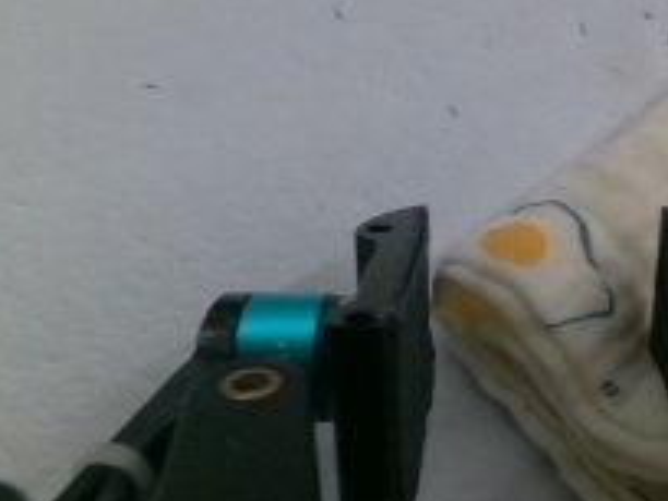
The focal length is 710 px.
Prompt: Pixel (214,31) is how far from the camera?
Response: About 14.0 cm

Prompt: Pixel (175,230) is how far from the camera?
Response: About 12.0 cm

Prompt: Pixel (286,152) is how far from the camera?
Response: About 12.7 cm

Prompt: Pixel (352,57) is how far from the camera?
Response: About 13.8 cm

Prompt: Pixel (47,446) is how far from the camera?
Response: About 10.4 cm

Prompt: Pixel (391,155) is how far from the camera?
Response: About 12.7 cm

